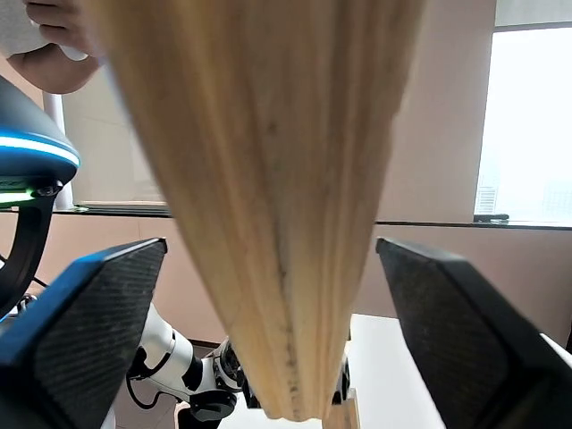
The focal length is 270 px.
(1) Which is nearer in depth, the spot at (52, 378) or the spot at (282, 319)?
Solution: It looks like the spot at (52, 378) is nearer.
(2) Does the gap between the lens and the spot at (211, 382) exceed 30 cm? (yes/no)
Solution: yes
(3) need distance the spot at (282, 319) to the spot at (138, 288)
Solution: ~4.6 cm
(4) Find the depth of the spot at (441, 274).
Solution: Around 6.6 cm.
